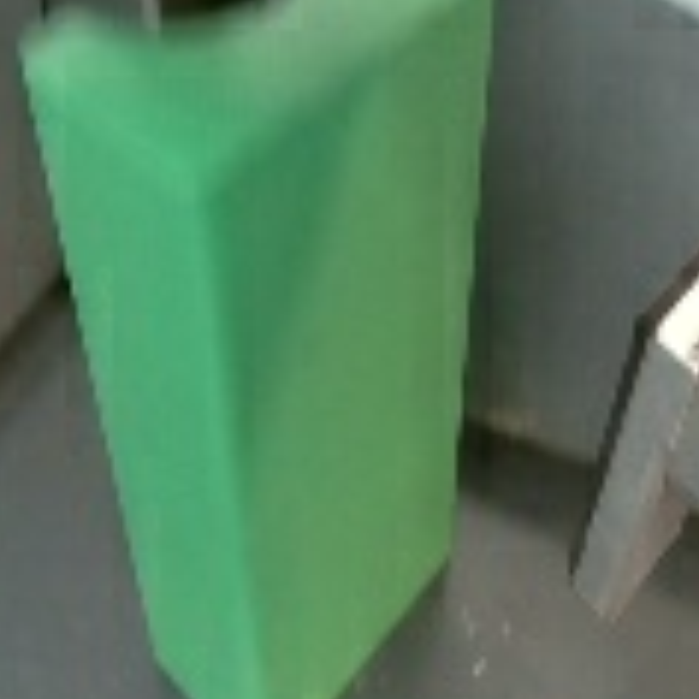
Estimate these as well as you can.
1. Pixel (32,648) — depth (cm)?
18.9
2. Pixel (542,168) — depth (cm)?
21.2
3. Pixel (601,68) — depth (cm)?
21.0
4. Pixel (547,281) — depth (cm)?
20.8
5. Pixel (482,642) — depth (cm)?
18.9
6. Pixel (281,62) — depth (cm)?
11.9
